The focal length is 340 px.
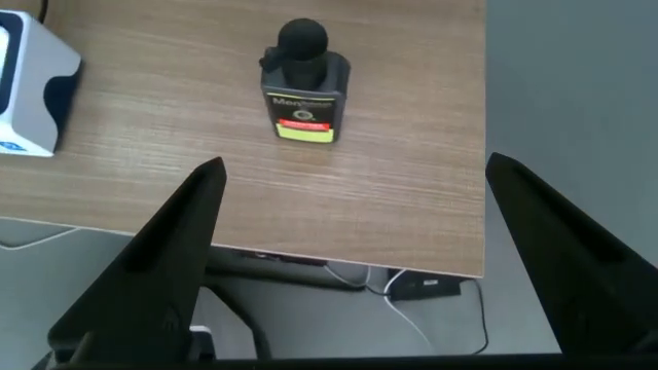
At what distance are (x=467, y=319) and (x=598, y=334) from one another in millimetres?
1027

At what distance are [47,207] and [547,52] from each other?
151.8 centimetres

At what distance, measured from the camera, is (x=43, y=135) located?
0.30m

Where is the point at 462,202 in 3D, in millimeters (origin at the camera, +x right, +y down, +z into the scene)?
(130, 19, 328)

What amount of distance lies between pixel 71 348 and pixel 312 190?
0.27 m

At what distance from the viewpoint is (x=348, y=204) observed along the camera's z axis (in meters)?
0.32

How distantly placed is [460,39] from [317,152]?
211mm

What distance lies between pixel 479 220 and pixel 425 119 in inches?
4.50

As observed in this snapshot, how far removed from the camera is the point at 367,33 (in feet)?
1.22

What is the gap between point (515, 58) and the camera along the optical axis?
123.4 cm

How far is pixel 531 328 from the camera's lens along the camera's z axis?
968 mm

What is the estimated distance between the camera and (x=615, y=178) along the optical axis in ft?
3.75

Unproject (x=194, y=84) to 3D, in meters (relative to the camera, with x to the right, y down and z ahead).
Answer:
(-0.138, -0.102, 0.348)

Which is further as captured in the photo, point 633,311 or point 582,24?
point 582,24

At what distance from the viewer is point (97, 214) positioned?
308 mm

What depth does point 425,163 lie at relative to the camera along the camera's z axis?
33.6 cm

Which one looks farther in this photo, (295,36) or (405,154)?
(405,154)

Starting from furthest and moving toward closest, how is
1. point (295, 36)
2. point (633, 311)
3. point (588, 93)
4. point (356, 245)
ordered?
point (588, 93) → point (356, 245) → point (295, 36) → point (633, 311)

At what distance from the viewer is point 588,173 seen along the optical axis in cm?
114.1

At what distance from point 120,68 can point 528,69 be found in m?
1.33

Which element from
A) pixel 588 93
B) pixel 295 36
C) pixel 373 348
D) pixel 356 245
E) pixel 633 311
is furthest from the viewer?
pixel 588 93

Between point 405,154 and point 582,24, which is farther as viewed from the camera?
point 582,24

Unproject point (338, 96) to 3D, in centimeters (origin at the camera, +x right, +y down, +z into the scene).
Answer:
(0.7, -6.2, 23.9)
